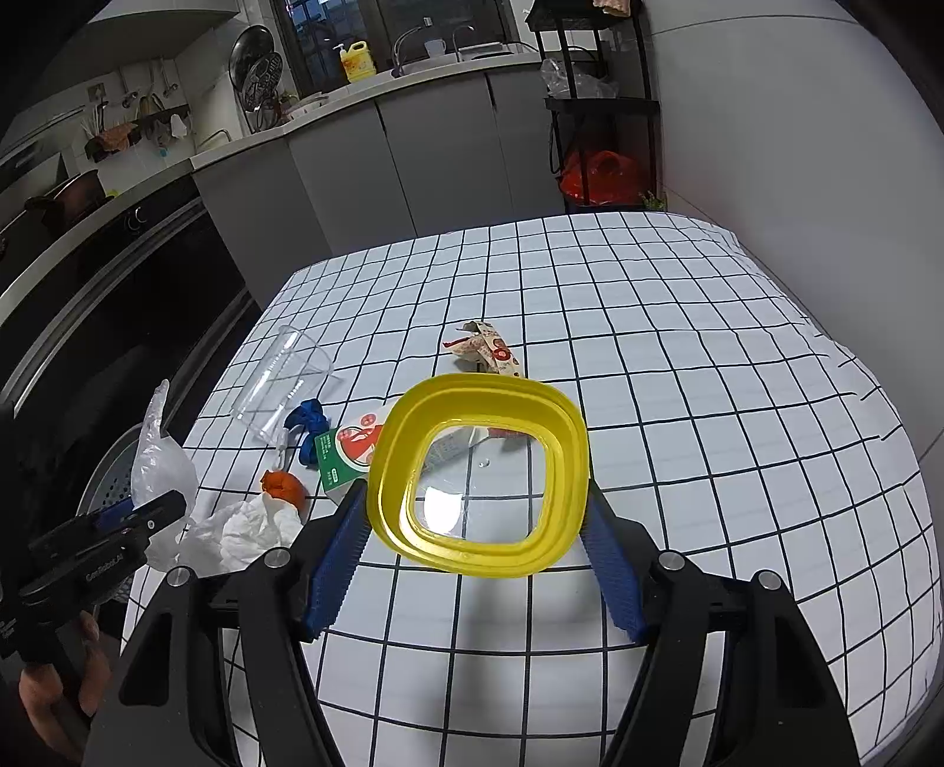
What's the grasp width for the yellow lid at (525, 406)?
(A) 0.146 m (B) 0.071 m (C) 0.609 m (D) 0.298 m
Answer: B
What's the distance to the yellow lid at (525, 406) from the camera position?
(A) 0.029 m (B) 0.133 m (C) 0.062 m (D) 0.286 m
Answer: B
